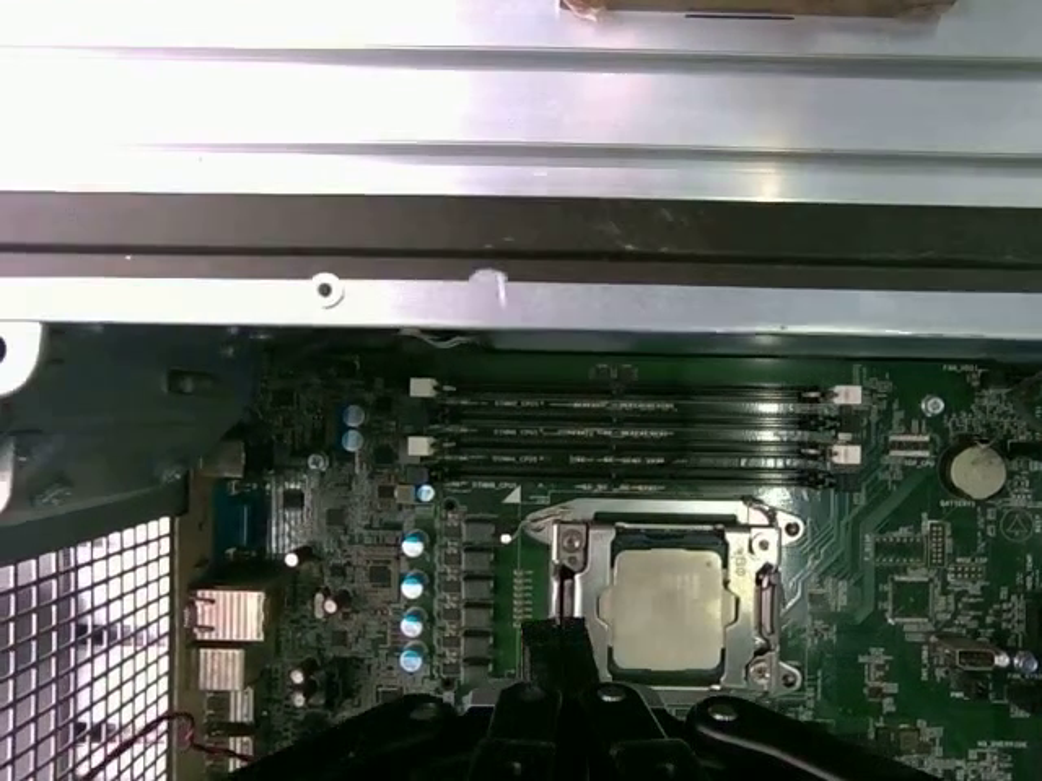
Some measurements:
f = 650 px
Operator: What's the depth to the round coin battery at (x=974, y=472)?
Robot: 23.2 centimetres
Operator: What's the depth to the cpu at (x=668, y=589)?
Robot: 22.9 centimetres
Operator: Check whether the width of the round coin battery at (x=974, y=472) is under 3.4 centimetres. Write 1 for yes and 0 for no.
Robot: 1
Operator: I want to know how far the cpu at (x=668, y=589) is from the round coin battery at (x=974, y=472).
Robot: 11.9 centimetres
